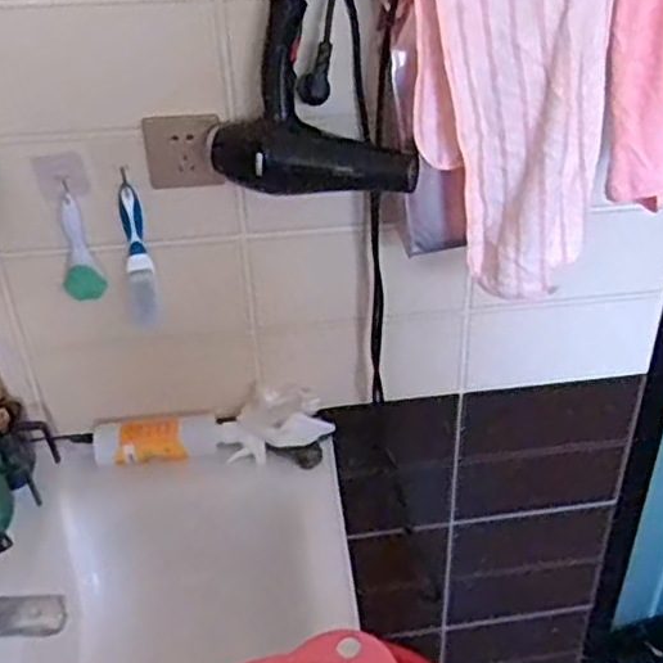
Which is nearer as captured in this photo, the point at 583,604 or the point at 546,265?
the point at 546,265

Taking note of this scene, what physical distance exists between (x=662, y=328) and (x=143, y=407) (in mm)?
808

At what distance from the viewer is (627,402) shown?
1332mm

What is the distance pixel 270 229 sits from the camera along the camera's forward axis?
102.5 centimetres

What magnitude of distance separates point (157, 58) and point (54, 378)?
0.474 meters

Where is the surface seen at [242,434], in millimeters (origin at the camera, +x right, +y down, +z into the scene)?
(-127, 147, 1177)

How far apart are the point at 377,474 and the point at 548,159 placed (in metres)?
0.695

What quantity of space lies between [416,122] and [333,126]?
0.164 m

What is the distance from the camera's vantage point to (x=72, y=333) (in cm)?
106.8

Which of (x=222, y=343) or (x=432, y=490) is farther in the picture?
(x=432, y=490)

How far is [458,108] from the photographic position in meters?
0.790

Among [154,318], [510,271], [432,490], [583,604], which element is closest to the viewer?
[510,271]

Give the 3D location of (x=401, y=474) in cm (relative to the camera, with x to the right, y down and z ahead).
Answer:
(11.6, 23.5, 134.3)

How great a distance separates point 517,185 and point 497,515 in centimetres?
79.5

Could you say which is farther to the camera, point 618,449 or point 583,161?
point 618,449

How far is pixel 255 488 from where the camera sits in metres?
1.156

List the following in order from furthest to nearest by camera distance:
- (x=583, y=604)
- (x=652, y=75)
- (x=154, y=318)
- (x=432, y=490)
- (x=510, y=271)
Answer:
(x=583, y=604), (x=432, y=490), (x=154, y=318), (x=510, y=271), (x=652, y=75)

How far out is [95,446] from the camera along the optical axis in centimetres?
115.4

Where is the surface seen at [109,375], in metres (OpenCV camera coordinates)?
(-0.302, 0.059, 1.129)

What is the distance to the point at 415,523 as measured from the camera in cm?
138.9

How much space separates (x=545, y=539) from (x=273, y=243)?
2.746ft

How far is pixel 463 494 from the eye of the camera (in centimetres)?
138.3

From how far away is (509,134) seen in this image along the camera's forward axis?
2.617ft
